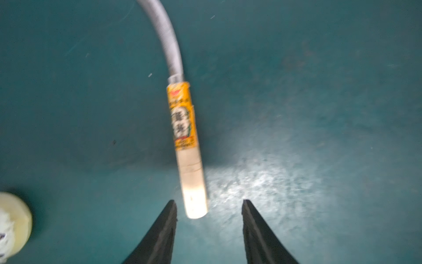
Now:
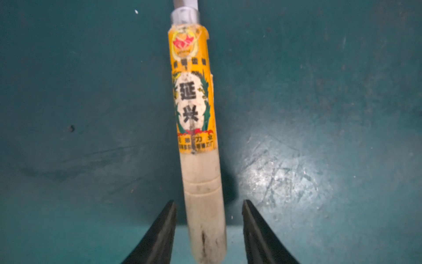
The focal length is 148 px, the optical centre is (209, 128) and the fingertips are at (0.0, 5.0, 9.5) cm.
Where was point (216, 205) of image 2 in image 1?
[198, 179]
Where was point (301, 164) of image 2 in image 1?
[252, 155]
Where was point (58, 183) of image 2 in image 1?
[105, 175]
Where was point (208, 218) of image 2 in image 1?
[194, 187]
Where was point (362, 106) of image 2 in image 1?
[286, 116]
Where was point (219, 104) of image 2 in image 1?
[199, 121]
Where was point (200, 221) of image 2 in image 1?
[189, 188]
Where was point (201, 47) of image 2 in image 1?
[184, 93]
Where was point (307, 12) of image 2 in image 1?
[244, 67]
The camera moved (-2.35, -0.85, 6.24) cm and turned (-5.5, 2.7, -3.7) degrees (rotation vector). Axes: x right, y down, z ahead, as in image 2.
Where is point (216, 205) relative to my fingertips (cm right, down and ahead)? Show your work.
Same point in image 1: (198, 179)
Lens distortion: small
Without the rotation = (198, 179) rotated by (5.5, -2.7, 3.7) degrees = (189, 163)
Shift in y = 163 - 205 = -42 px
Pixels from centre = 163 - 128 = 35 px
Depth = (focal length * move down - pixels from centre * move ahead) / shift = (148 * (-0.85) - 35 * 6.24) / (-42) = (-125.8 - 218.4) / (-42) = -344.2 / (-42) = 8.2 cm
Right of the camera: about 0.4 cm
Down from the camera: about 4.0 cm
Offset = (right, down, depth) - fingertips = (0.4, 4.0, 8.2) - (0.0, 5.0, 9.5) = (0.4, -1.0, -1.3) cm
Is that point where the fingertips would close? maybe
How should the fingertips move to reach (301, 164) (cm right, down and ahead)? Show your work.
Same point in image 1: (252, 155)
Lens distortion: small
Without the rotation = (252, 155) rotated by (5.5, -2.7, 3.7) degrees = (243, 143)
Shift in x = 243 - 301 = -58 px
Pixels from centre = 243 - 209 = 34 px
Depth = (focal length * move right - pixels from centre * move ahead) / shift = (148 * (-2.35) - 34 * 6.24) / (-58) = (-347.8 - 212.16) / (-58) = -559.96 / (-58) = 9.7 cm
Right of the camera: about 6.0 cm
Down from the camera: about 2.2 cm
Offset = (right, down, depth) - fingertips = (6.0, 2.2, 9.7) - (0.0, 5.0, 9.5) = (6.0, -2.8, 0.2) cm
Is that point where the fingertips would close? no
